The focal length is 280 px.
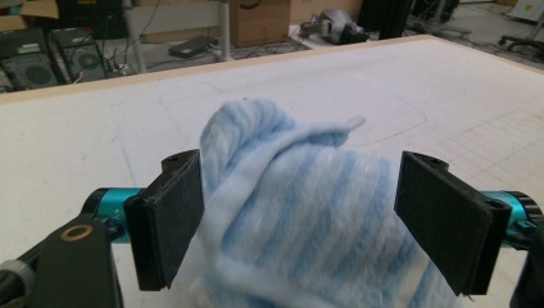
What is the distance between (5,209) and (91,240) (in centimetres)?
20.3

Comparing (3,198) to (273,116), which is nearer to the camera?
(273,116)

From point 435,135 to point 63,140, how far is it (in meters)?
0.379

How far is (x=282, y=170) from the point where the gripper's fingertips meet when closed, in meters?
0.018

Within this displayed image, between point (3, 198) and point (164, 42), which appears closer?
point (3, 198)

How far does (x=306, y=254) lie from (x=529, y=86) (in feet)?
1.717

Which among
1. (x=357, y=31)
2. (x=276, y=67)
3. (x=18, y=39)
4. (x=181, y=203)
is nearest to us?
(x=181, y=203)

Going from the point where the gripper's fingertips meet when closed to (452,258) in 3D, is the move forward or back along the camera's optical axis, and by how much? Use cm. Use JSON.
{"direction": "back", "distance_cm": 4.3}

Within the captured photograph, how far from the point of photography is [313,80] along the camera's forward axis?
0.400 meters

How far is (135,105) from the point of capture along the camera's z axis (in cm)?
31.5

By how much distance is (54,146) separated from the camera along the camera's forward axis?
0.250 m

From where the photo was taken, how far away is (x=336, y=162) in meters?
0.136

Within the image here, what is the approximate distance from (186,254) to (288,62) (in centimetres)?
35.7

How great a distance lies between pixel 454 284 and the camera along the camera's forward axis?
6.9 cm

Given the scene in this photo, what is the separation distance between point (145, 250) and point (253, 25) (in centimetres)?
251.7

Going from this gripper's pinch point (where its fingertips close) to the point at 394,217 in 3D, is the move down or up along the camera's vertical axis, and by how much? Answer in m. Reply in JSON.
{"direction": "down", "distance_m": 0.021}

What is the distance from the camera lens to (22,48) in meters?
1.151

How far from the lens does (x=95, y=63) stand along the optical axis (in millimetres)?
1356

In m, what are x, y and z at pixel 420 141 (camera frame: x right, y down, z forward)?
(0.157, -0.013, 0.294)

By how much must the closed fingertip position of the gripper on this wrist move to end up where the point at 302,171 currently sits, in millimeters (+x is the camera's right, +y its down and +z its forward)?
(4, 1, 18)

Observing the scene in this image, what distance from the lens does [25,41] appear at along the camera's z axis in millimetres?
1199

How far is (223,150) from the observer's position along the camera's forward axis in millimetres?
132

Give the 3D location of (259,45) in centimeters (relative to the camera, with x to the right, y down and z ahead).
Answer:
(-11.0, -95.4, 244.7)

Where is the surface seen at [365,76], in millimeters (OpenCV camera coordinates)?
(142, -119, 424)

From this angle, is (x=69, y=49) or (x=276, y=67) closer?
(x=276, y=67)

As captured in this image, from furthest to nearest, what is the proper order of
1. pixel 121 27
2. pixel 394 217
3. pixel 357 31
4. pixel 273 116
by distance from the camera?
pixel 357 31
pixel 121 27
pixel 273 116
pixel 394 217

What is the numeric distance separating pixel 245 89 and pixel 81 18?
240.4 centimetres
